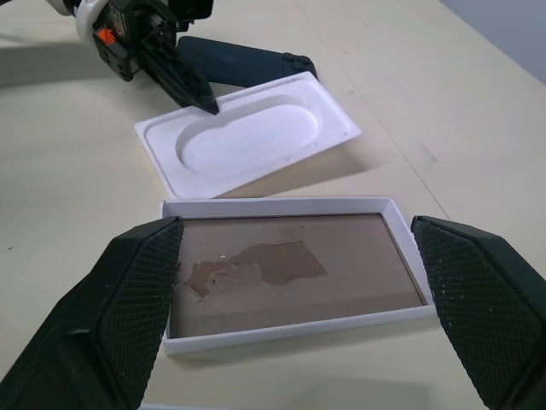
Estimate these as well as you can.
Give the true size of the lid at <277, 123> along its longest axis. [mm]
171 mm.

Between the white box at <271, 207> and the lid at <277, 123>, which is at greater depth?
The lid.

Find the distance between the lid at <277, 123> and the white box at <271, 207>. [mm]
89 mm.

